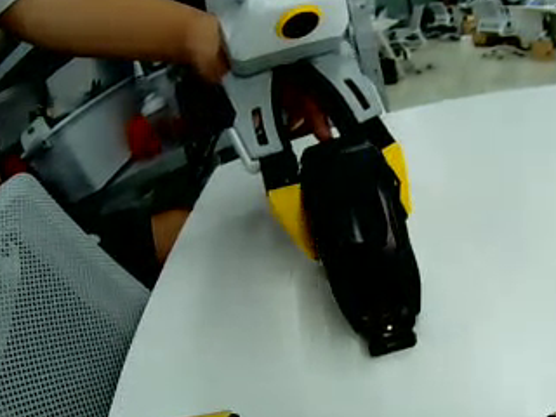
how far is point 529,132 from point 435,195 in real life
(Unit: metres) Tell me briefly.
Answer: The vector from point 435,195 to point 529,132 has a length of 0.153 m.
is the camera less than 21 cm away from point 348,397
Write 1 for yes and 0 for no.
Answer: 1
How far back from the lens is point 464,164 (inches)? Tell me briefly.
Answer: The range from the camera to point 464,164 is 11.4 in.
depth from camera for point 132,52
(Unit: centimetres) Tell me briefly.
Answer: Along the camera's viewing axis, point 132,52 is 29.6 cm out.
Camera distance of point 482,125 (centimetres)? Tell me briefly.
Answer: Along the camera's viewing axis, point 482,125 is 34.8 cm out.
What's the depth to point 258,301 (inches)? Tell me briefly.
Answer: Point 258,301 is at a depth of 9.2 in.
